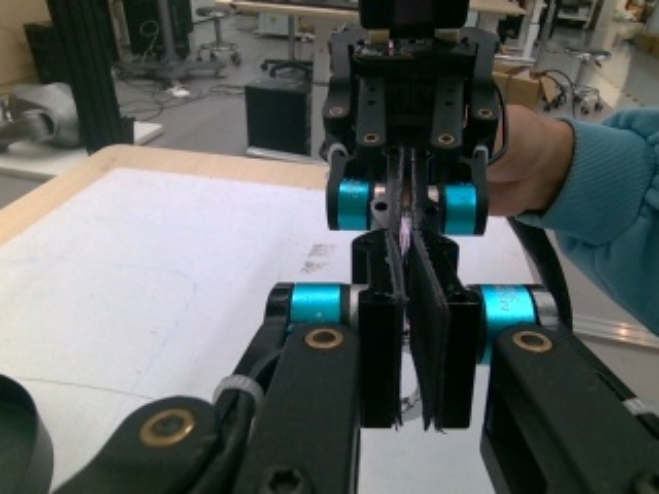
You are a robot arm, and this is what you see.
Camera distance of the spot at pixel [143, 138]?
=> I'd estimate 231cm.
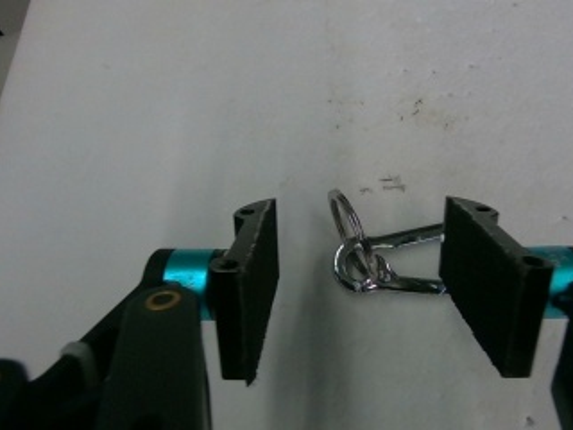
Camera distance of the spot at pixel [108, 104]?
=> I'd estimate 16cm.
